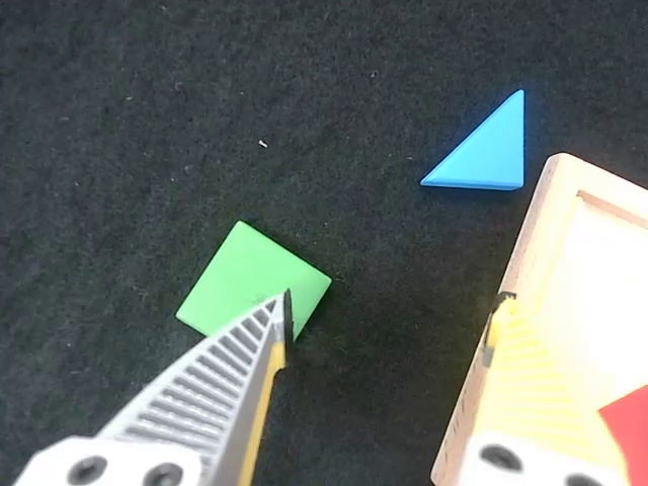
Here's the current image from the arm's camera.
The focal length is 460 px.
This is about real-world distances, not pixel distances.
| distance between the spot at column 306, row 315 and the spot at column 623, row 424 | 4.6 inches |
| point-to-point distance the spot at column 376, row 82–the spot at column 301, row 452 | 5.0 inches |
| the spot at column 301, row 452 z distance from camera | 5.9 inches |
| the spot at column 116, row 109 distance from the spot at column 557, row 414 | 5.8 inches |
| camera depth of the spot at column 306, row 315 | 5.7 inches |
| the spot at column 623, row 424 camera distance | 6.2 inches |
